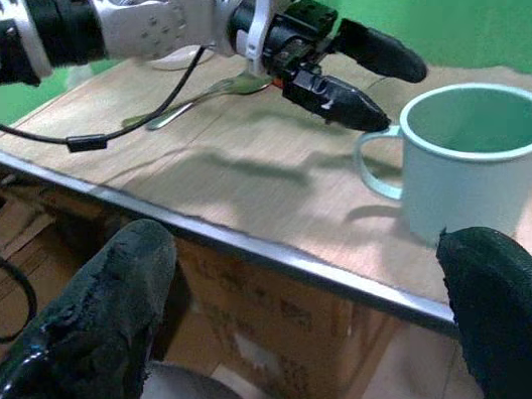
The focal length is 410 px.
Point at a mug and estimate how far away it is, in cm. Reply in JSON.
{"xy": [477, 137], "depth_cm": 27.7}
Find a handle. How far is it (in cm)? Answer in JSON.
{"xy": [385, 189], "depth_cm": 31.4}
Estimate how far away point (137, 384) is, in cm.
7.3
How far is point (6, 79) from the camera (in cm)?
27.1
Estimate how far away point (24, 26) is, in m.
0.254
